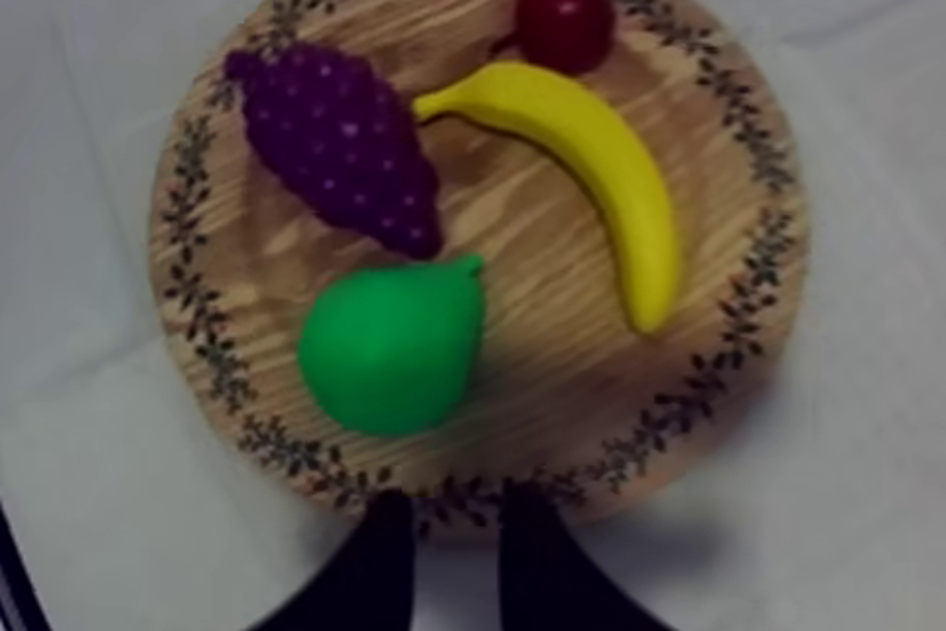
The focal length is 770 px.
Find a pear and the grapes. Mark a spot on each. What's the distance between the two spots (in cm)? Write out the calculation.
Pear: at (389, 346), depth ≈ 27.0 cm
Grapes: at (339, 142), depth ≈ 29.7 cm
Offset across the image ≈ 8.5 cm
Depth offset = 29.7 - 27.0 = 2.7 cm
Straight-line distance = sqrt(offset across the image^2 + depth offset^2) = sqrt(8.5^2 + 2.7^2) = 8.9 cm
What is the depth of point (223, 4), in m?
0.36
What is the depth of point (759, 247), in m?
0.32
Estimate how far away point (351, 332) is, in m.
0.27
